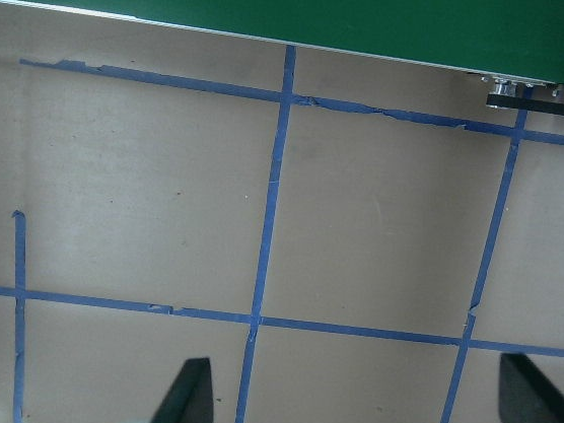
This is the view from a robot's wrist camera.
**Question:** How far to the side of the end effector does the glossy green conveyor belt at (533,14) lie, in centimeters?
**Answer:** 16.3 right

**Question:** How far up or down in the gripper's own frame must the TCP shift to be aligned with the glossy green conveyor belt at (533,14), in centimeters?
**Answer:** 18.4 up

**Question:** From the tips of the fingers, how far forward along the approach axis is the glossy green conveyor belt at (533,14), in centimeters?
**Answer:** 23.9

